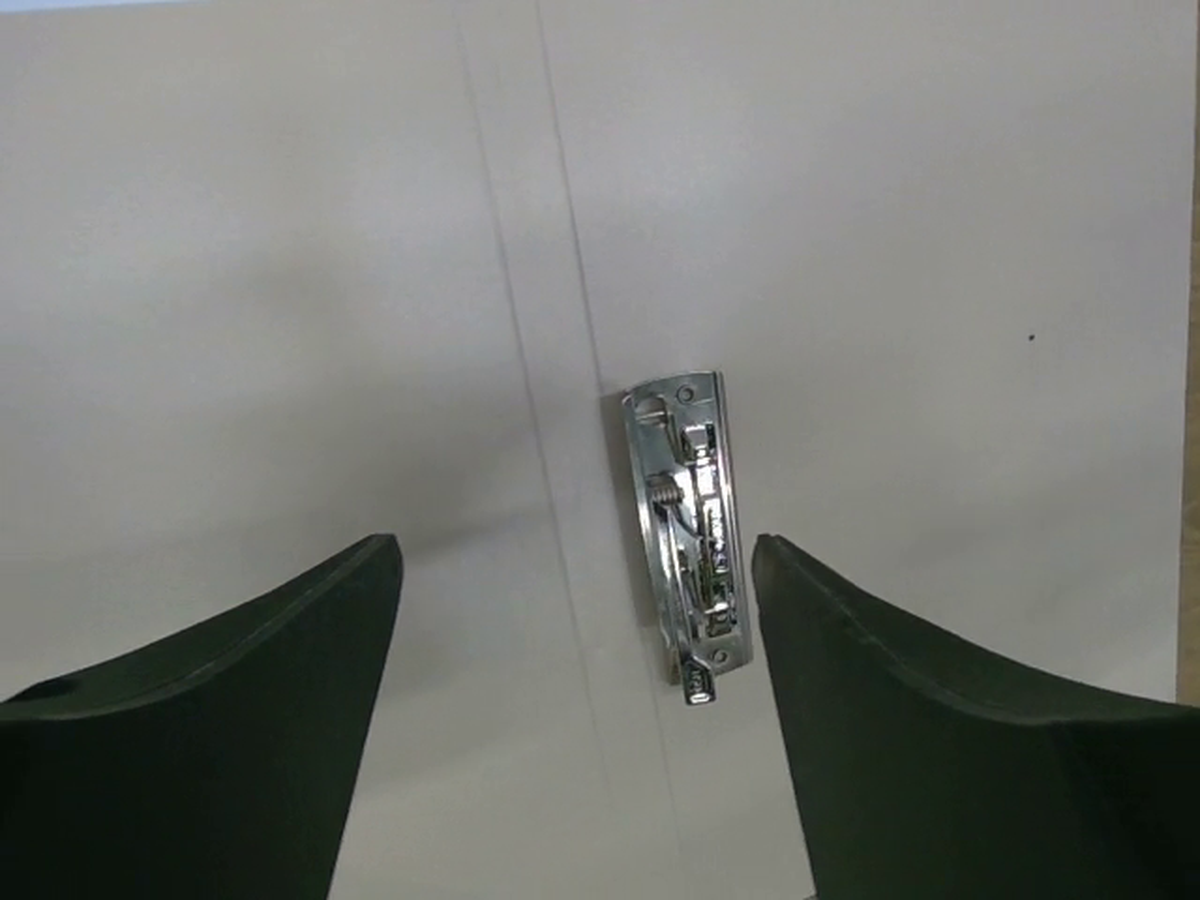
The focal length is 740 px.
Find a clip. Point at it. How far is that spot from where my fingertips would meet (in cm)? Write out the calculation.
Where the fingertips would meet: pixel (573, 551), depth ≈ 14.9 cm
Clip: pixel (687, 535), depth ≈ 22.3 cm
Forward = object depth − fingertip depth = 22.3 − 14.9 = 7.4 cm
Right of the fingertips ≈ 3.1 cm
Down from the fingertips ≈ 0.4 cm
Total distance = √(forward² + right² + down²) = √(7.4² + 3.1² + 0.4²) = 8.0 cm
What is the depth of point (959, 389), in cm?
25.1
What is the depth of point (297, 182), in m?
0.18
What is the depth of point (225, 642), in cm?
9.0
